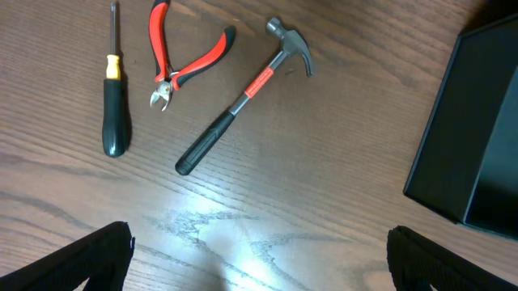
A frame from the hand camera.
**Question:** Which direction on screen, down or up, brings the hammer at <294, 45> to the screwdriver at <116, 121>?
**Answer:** down

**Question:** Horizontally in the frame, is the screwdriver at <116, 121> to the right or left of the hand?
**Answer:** left

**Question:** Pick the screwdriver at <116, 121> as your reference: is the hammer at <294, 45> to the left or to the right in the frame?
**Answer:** right

